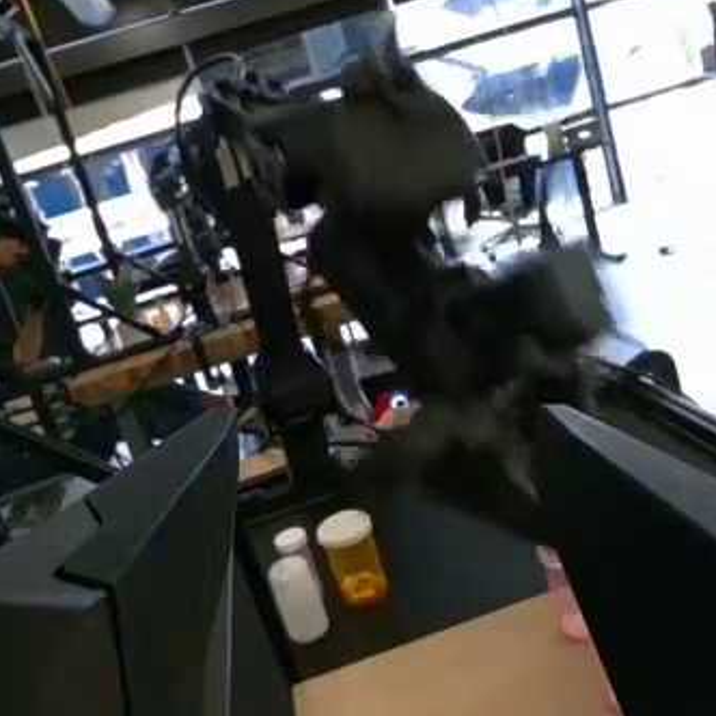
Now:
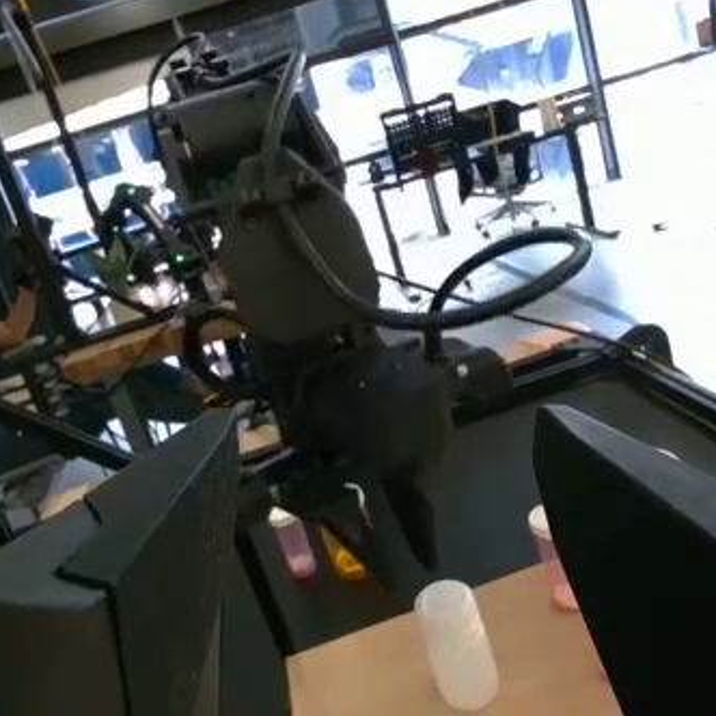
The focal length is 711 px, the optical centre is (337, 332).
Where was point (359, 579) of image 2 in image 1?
[366, 605]
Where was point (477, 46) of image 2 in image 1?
[483, 71]
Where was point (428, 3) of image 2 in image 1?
[434, 29]
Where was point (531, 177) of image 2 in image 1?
[537, 201]
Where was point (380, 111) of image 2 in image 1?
hidden
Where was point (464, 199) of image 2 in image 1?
[471, 222]
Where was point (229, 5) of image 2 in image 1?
[238, 31]
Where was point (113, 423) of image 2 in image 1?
[120, 446]
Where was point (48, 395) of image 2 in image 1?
[55, 417]
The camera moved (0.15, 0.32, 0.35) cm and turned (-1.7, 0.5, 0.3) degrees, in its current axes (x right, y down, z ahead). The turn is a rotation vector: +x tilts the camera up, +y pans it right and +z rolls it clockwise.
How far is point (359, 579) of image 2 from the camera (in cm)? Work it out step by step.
In image 1: (366, 605)
Lens distortion: small
Corrected for the turn = (366, 605) rotated by (1.7, -0.5, -0.3) degrees = (361, 581)
Shift in x = 361 - 359 = 2 px, too small to triangulate
Depth ≈ 58.6 cm
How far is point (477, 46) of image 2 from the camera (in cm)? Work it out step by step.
In image 1: (483, 71)
Lens distortion: small
Corrected for the turn = (483, 71) rotated by (1.7, -0.5, -0.3) degrees = (477, 47)
Shift in y = 47 - 46 = 1 px, too small to triangulate
Depth ≈ 398.1 cm
